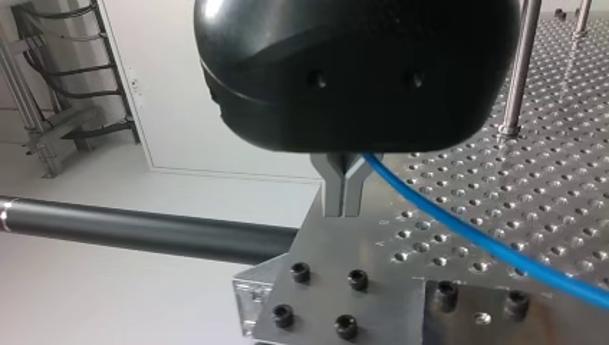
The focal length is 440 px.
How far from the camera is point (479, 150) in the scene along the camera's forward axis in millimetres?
334

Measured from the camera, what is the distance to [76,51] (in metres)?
1.75

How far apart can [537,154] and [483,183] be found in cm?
6.3

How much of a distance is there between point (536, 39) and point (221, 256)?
514 millimetres

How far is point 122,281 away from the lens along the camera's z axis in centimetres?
124.1

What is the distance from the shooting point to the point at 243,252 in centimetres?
30.7

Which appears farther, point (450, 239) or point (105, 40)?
point (105, 40)

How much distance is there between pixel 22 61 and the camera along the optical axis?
5.418 feet

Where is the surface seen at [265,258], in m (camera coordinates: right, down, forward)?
(-0.031, 0.050, 0.302)

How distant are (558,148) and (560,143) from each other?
0.01m

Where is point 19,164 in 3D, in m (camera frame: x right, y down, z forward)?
(-1.240, -0.092, 1.871)

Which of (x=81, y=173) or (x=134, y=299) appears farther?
(x=81, y=173)

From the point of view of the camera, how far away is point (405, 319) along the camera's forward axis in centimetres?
20.0

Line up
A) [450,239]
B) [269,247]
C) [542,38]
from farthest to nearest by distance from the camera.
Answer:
[542,38]
[269,247]
[450,239]

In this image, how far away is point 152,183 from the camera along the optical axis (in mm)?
1655

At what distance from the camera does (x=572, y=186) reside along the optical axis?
28.5 centimetres

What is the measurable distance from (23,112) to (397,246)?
182.1cm

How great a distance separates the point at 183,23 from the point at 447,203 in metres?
1.30

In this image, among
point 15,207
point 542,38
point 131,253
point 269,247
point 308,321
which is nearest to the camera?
point 308,321

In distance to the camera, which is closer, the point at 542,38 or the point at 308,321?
the point at 308,321

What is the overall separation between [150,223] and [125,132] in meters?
1.79

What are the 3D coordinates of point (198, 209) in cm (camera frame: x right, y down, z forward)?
(-37.7, 7.8, 148.9)

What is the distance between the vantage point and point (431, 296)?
0.20 metres
